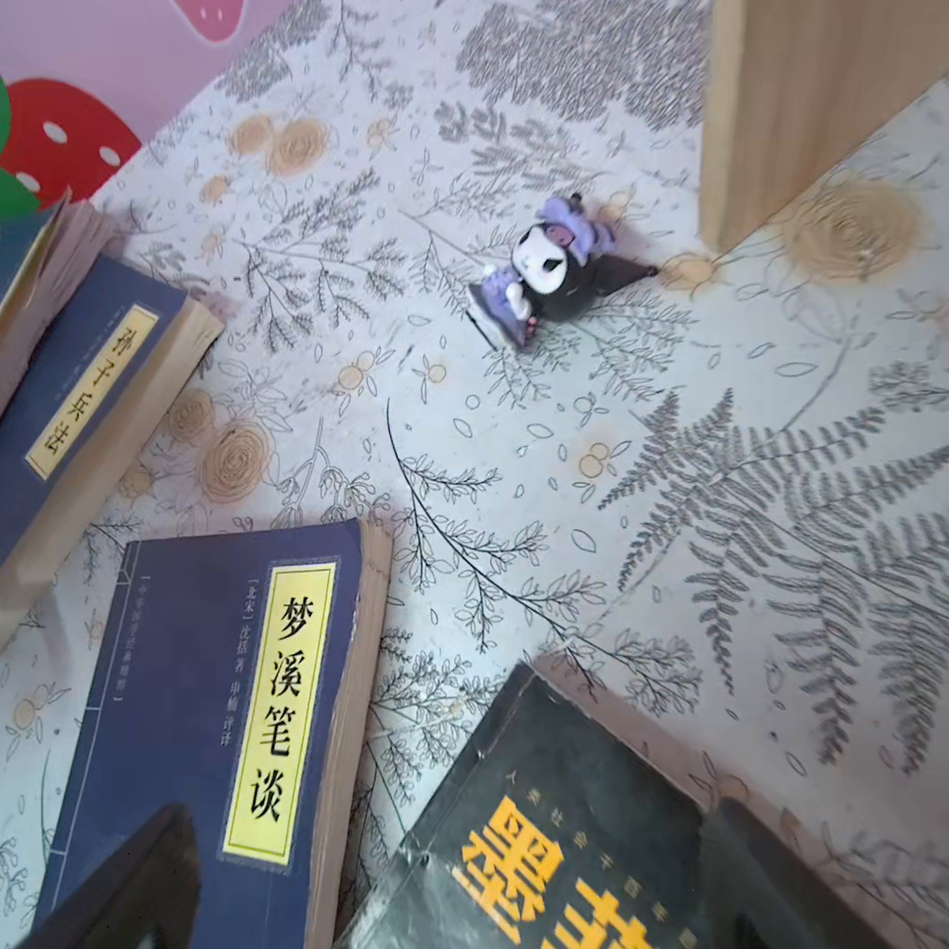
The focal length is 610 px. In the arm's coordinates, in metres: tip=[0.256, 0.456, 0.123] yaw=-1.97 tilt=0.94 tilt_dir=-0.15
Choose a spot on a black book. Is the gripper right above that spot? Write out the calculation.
Black book: at (528, 929)
Spot straight below the gripper: (547, 819)
Error right in the image: about -0.007 m
Error up in the image: about -0.026 m
Image right, in the arm's axes = (cos(yaw), sin(yaw)) = (cos(-1.97), sin(-1.97)) = (-0.389, -0.921)
Image up, in the arm's axes = (-sin(yaw), cos(yaw)) = (0.921, -0.389)
Move = error right * image right + error up * image up = -0.007 * (-0.389, -0.921) + (-0.026) * (0.921, -0.389) = (-0.021, 0.017) m
New position = tip + move = (0.256, 0.456) + (-0.021, 0.017) = (0.235, 0.473) m
Distance to move = sqrt((-0.021)^2 + 0.017^2) = 0.027 m
Lined up (within 0.02 m)? 0.027 >= 0.02, so no
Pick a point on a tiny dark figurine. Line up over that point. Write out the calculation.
Tiny dark figurine: at (564, 269)
Spot straight below the gripper: (547, 819)
Error right in the image: about 0.022 m
Error up in the image: about 0.168 m
Image right, in the arm's axes = (cos(yaw), sin(yaw)) = (cos(-1.97), sin(-1.97)) = (-0.389, -0.921)
Image up, in the arm's axes = (-sin(yaw), cos(yaw)) = (0.921, -0.389)
Move = error right * image right + error up * image up = 0.022 * (-0.389, -0.921) + 0.168 * (0.921, -0.389) = (0.146, -0.086) m
New position = tip + move = (0.256, 0.456) + (0.146, -0.086) = (0.402, 0.370) m
Distance to move = sqrt(0.146^2 + (-0.086)^2) = 0.169 m
Lined up already (within 0.02 m)? 0.169 >= 0.02, so no
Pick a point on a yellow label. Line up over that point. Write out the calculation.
Yellow label: at (300, 588)
Spot straight below the gripper: (547, 819)
Error right in the image: about -0.087 m
Error up in the image: about 0.072 m
Image right, in the arm's axes = (cos(yaw), sin(yaw)) = (cos(-1.97), sin(-1.97)) = (-0.389, -0.921)
Image up, in the arm's axes = (-sin(yaw), cos(yaw)) = (0.921, -0.389)
Move = error right * image right + error up * image up = -0.087 * (-0.389, -0.921) + 0.072 * (0.921, -0.389) = (0.100, 0.052) m
New position = tip + move = (0.256, 0.456) + (0.100, 0.052) = (0.356, 0.508) m
Distance to move = sqrt(0.100^2 + 0.052^2) = 0.113 m
Lined up already (within 0.02 m)? 0.113 >= 0.02, so no
